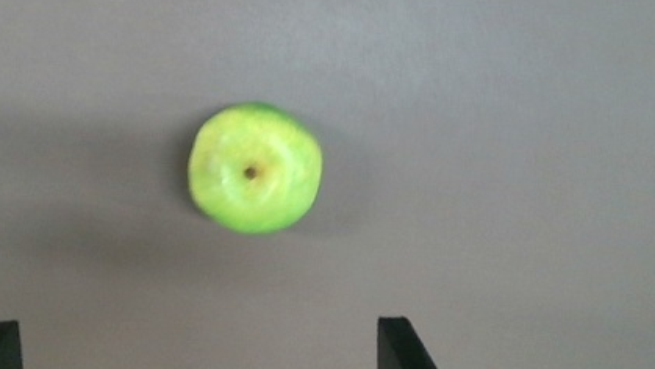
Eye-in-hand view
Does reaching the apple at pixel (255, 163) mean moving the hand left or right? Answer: Right.
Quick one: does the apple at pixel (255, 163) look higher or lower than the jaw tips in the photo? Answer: Higher.
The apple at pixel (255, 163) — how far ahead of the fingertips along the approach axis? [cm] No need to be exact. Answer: Roughly 16 cm.
